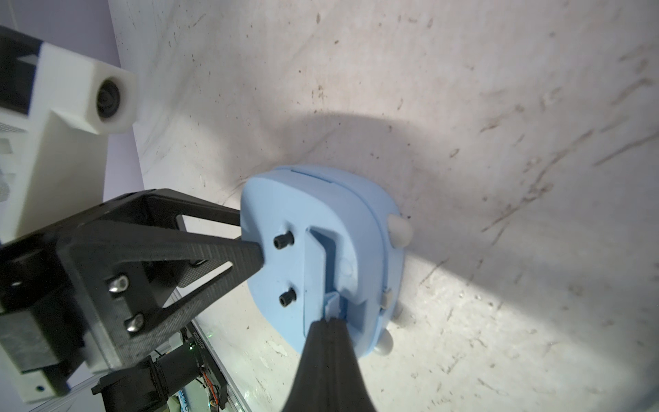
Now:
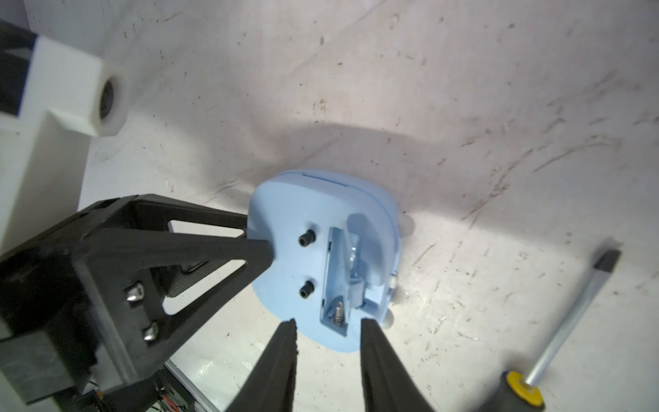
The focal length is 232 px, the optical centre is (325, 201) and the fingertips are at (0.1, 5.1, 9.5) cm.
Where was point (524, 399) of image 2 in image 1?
out of view
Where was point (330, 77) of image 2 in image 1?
[327, 59]
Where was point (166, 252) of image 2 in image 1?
[147, 247]
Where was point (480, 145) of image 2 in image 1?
[508, 129]
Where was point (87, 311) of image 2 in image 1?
[73, 297]
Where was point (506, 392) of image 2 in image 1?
out of view
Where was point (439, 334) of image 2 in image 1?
[453, 375]
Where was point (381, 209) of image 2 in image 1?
[366, 211]
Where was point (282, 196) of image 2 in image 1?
[265, 192]
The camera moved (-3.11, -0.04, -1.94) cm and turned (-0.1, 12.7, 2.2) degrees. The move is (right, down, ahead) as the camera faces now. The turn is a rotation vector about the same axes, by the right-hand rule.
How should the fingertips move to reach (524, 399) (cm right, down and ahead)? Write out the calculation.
Same point in image 1: out of view, so can't triangulate
Depth by eye ≈ 11.2 cm
Right of the camera ≈ 9.7 cm
Down from the camera ≈ 9.0 cm
From the fingertips = (right, down, depth) − fingertips = (9.7, 9.0, 11.2) − (0.1, 5.1, 9.5) = (9.6, 3.9, 1.7) cm
If I closed now, would that point be between the fingertips? no
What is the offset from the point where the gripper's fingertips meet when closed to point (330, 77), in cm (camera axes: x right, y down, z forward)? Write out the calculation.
Same point in image 1: (327, 59)
Lens distortion: small
Corrected for the turn = (327, 59) rotated by (0.1, -12.7, -2.2) degrees = (269, 56)
Disparity in x = 269 − 330 = -61 px
Pixels from centre = 269 − 325 = -56 px
Depth = (focal length × move right − pixels from centre × move ahead) / disparity = (232 × (-3.11) − (-56) × (-1.94)) / (-61) = (-721.52 − 108.64) / (-61) = -830.16 / (-61) = 13.6 cm
Right of the camera ≈ 0.3 cm
Down from the camera ≈ -6.8 cm
From the fingertips = (right, down, depth) − fingertips = (0.3, -6.8, 13.6) − (0.1, 5.1, 9.5) = (0.2, -11.9, 4.1) cm
If I closed now, would that point be between the fingertips? no
